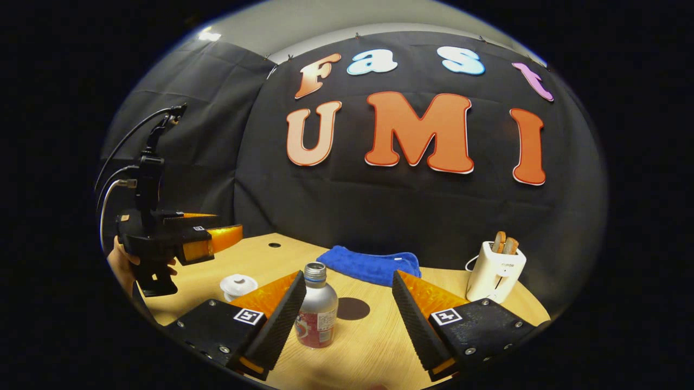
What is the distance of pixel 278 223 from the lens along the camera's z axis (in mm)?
920

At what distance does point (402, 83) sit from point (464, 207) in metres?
0.584

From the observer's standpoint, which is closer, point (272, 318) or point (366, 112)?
point (272, 318)

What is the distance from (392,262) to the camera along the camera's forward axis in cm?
59.0

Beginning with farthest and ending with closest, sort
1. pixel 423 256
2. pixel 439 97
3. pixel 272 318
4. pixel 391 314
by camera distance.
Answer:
pixel 423 256 → pixel 439 97 → pixel 391 314 → pixel 272 318

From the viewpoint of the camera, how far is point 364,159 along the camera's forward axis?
64.0 cm

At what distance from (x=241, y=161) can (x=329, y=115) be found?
744mm

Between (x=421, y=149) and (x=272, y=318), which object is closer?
(x=272, y=318)

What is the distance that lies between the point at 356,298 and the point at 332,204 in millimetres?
439

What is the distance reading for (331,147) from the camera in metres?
0.707

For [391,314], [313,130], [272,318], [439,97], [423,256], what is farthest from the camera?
[313,130]

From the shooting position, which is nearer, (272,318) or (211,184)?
(272,318)

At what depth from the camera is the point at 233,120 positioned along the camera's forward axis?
903mm

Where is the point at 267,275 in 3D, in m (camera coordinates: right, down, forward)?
(-0.253, 0.272, 0.460)

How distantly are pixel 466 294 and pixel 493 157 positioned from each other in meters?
0.489

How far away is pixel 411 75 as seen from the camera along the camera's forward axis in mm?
504

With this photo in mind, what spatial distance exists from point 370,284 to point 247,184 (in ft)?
3.197

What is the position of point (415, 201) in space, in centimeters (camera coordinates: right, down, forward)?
(23.2, 0.9, 57.5)

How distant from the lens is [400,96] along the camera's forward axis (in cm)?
53.7

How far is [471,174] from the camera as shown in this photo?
45.6 cm

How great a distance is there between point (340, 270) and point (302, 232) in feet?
1.189

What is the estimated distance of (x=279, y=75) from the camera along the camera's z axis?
3.057 feet

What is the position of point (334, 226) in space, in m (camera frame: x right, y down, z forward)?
(-0.058, 0.133, 0.746)
